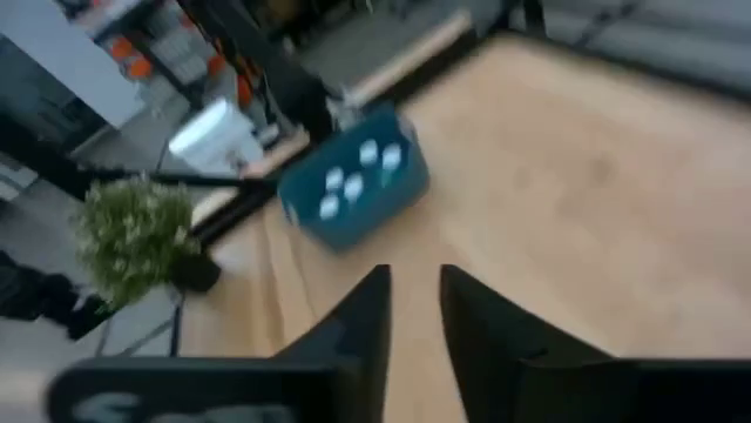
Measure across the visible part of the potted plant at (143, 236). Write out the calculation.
Real size: about 15.8 cm
Edge pixels: (132, 178), (153, 286)
Apparent size = sqrt((153 - 132)^2 + (286 - 178)^2) = 110 px
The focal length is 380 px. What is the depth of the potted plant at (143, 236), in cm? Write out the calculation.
Depth = focal length * real size / apparent size = 380 * 15.8 / 110 = 54.6 cm
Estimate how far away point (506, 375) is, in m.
0.06
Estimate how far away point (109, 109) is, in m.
4.25
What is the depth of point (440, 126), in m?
0.60
